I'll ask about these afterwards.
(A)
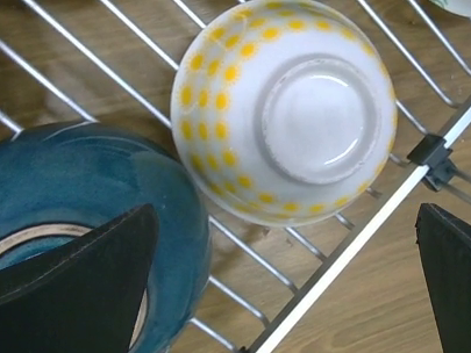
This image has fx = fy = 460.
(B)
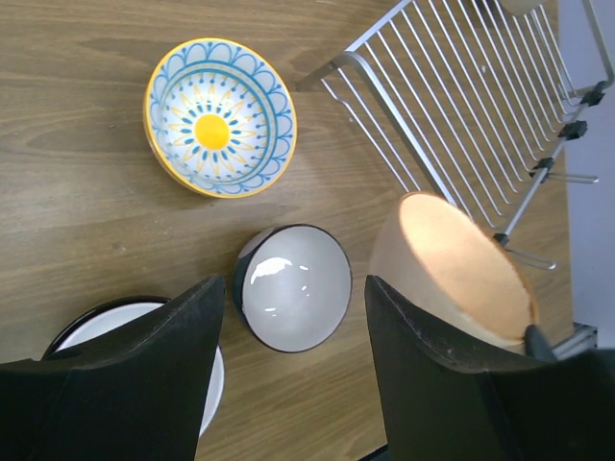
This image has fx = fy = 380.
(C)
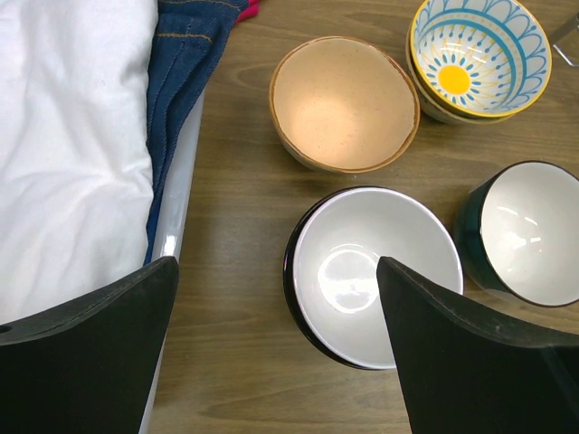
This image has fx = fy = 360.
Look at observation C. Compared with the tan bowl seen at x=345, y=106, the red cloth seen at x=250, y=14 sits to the left in the photo.
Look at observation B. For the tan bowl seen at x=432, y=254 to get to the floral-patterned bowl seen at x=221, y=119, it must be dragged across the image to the left.
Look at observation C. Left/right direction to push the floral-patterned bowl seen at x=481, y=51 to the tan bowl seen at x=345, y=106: left.
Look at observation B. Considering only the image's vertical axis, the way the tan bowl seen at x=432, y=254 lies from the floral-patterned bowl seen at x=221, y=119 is down.
